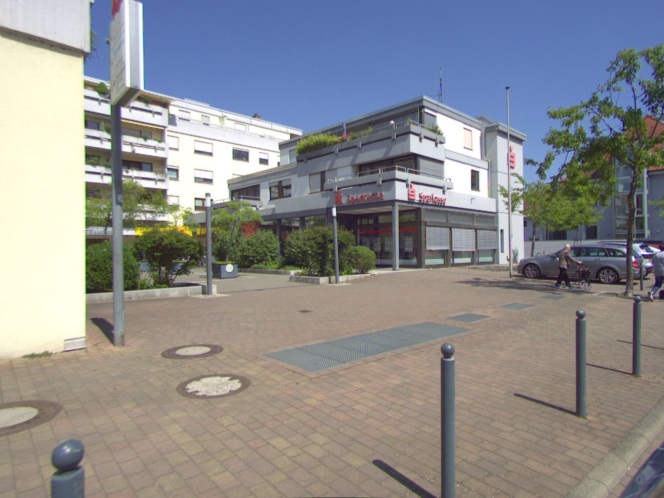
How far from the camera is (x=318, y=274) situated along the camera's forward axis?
17413mm

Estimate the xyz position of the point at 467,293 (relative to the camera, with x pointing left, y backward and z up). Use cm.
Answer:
(-401, -1208, -126)

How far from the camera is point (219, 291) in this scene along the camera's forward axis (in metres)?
13.8

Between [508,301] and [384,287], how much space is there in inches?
174

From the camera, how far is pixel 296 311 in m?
8.89

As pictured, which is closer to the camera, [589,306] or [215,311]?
[215,311]

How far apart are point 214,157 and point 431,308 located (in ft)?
119

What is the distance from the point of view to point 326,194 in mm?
24272

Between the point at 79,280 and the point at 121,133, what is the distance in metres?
2.06

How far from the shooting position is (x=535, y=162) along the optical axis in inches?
524

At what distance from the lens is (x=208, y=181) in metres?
44.1

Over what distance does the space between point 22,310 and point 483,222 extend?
26.0 metres

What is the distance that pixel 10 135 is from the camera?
513cm

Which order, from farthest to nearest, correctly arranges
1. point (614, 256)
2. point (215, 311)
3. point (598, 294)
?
point (614, 256) → point (598, 294) → point (215, 311)

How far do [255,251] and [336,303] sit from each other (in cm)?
1670

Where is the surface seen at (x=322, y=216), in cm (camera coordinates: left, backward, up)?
(61, -2666, 205)

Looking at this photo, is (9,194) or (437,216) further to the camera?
(437,216)

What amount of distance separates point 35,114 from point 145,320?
13.0ft

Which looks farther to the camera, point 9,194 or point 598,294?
point 598,294

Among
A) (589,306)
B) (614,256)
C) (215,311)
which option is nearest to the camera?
(215,311)

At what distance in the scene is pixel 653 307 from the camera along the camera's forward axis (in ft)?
31.9

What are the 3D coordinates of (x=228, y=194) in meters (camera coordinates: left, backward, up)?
(9.13, -36.59, 4.62)

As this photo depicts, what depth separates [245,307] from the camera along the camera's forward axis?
9.36 meters
